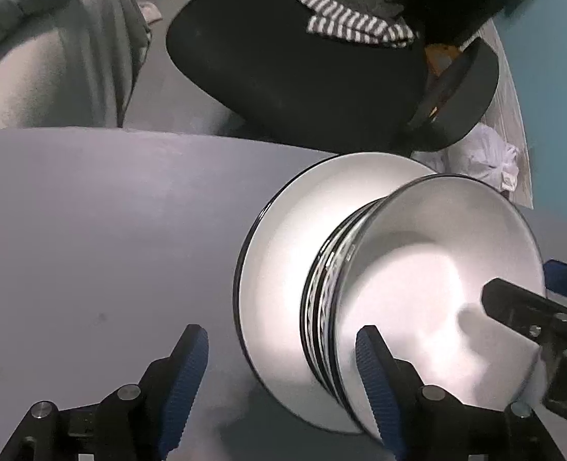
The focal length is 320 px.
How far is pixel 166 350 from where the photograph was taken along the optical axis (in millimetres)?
198

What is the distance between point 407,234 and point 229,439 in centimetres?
18.9

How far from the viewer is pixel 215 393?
19.9 centimetres

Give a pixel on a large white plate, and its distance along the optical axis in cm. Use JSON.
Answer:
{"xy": [282, 262], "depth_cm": 17.5}

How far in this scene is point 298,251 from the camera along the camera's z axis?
0.179 metres

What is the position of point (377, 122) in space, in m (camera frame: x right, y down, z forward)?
(0.156, -0.180, 0.490)

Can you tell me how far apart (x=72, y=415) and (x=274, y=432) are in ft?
0.588

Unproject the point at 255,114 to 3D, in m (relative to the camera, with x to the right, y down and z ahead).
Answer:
(-0.045, -0.189, 0.489)

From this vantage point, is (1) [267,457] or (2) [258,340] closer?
(2) [258,340]

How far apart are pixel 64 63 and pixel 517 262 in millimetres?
865

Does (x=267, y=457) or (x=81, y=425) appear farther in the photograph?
(x=267, y=457)

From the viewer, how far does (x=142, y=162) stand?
21.2 cm

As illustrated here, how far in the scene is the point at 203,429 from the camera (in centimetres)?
19.4

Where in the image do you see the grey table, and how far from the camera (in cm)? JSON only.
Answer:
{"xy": [76, 262], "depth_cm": 19.5}

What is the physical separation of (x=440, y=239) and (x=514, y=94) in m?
0.854

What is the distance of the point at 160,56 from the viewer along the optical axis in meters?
0.941

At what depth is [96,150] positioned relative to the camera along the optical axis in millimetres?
208

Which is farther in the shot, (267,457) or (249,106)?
(249,106)

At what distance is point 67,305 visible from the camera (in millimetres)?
190
